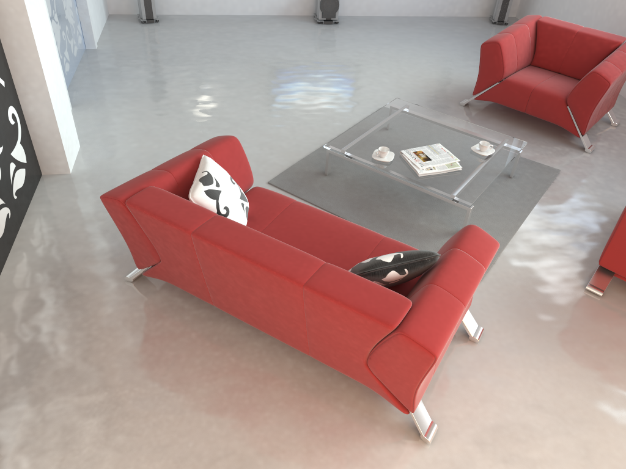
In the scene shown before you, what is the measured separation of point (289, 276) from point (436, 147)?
216 cm

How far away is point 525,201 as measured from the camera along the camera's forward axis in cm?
406

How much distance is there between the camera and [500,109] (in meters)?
5.30

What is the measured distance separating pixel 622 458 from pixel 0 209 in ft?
11.7

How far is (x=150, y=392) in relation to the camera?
2.62 metres

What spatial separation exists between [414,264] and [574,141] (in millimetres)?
3230

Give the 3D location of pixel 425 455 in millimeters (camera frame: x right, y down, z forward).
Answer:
(507, 998, 2449)

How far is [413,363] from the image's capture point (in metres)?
2.13

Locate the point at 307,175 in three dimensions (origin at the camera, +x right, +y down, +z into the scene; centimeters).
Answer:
(-4, -45, 416)

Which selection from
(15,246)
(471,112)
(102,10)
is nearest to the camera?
(15,246)

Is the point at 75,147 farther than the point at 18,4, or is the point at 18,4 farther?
the point at 75,147

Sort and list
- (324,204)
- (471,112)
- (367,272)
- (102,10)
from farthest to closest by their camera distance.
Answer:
1. (102,10)
2. (471,112)
3. (324,204)
4. (367,272)

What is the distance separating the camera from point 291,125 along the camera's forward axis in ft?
15.8

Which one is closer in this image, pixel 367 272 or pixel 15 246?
pixel 367 272

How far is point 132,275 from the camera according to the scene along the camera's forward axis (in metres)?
3.15

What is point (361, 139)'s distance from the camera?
4.08 meters

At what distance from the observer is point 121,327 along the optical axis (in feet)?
9.60

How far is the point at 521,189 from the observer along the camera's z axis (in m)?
4.19

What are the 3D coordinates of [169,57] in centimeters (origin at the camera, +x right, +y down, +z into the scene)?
(-154, -191, 584)

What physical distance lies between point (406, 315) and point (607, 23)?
534cm

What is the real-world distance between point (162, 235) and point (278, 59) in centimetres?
391

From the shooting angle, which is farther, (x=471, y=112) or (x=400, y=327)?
(x=471, y=112)

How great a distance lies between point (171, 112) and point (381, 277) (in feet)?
10.6
